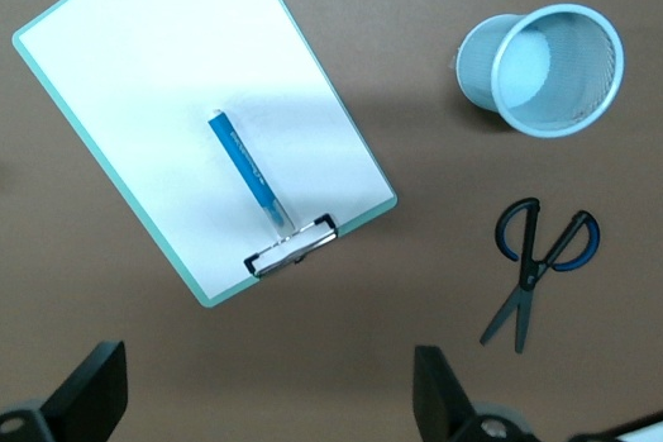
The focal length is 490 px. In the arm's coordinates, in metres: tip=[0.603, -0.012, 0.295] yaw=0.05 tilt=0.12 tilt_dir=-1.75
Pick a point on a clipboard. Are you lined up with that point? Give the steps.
Clipboard: pixel (181, 32)
Where the gripper would land: (300, 168)
Offset right in the image ≈ -0.100 m
Offset up in the image ≈ 0.123 m
Image right, in the arm's axes = (cos(yaw), sin(yaw)) = (cos(0.05), sin(0.05)) = (0.999, 0.050)
Image up, in the arm's axes = (-sin(yaw), cos(yaw)) = (-0.050, 0.999)
Move = offset right × image right + offset up × image up = -0.100 × (0.999, 0.050) + 0.123 × (-0.050, 0.999) = (-0.106, 0.118) m
Target = tip + move = (0.603, -0.012) + (-0.106, 0.118) = (0.497, 0.106) m
Distance to move = √((-0.106)² + 0.118²) = 0.159 m
Lined up (within 0.02 m)? 0.159 ≥ 0.02, so no
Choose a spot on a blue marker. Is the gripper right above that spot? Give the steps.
Blue marker: pixel (225, 133)
Where the gripper would land: (300, 168)
Offset right in the image ≈ -0.064 m
Offset up in the image ≈ 0.036 m
Image right, in the arm's axes = (cos(yaw), sin(yaw)) = (cos(0.05), sin(0.05)) = (0.999, 0.050)
Image up, in the arm's axes = (-sin(yaw), cos(yaw)) = (-0.050, 0.999)
Move = offset right × image right + offset up × image up = -0.064 × (0.999, 0.050) + 0.036 × (-0.050, 0.999) = (-0.066, 0.033) m
Target = tip + move = (0.603, -0.012) + (-0.066, 0.033) = (0.537, 0.021) m
Distance to move = √((-0.066)² + 0.033²) = 0.074 m
Lined up (within 0.02 m)? 0.074 ≥ 0.02, so no
